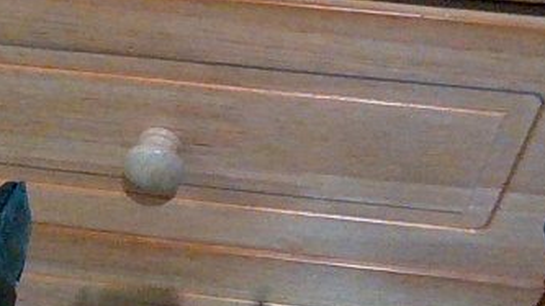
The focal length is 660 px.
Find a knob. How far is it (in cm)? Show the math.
Location: (151, 161)
Endpoints: (123, 165), (184, 165)
Size in pixels = 184 - 123 = 61 px
Physical size ~ 2.7 cm
Distance from the camera = focal length * physical size / size in pixels = 660 * 2.7 / 61 = 29.2 cm
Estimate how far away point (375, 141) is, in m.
0.265
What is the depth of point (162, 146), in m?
0.274
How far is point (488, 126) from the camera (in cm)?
25.5
